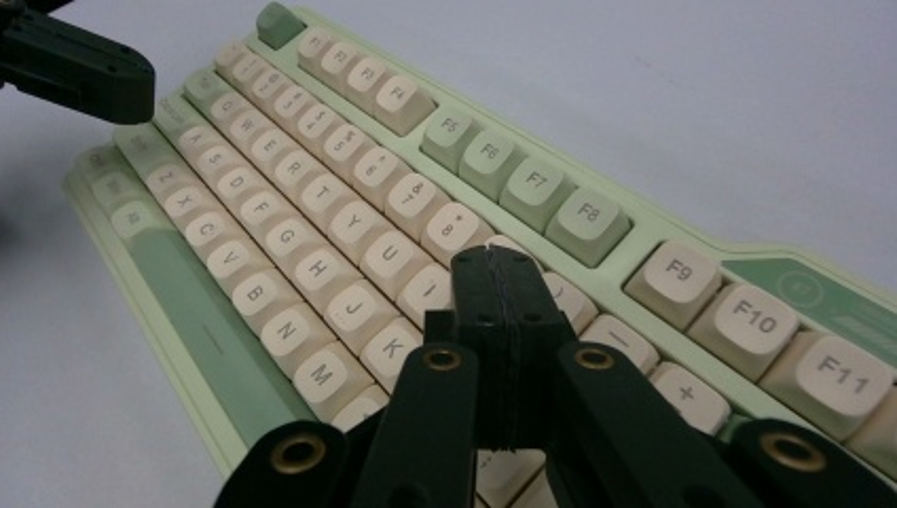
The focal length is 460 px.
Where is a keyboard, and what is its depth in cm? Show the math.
Position in the image: (282, 206)
Opposite edges: (91, 236), (787, 247)
Size in the image = sqrt((787 - 91)^2 + (247 - 236)^2) = 696 px
Physical size: about 24.3 cm
Depth = focal length * physical size / size in the image = 460 * 24.3 / 696 = 16.1 cm
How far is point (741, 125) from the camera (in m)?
0.183
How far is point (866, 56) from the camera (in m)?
0.190
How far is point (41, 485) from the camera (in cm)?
15.5
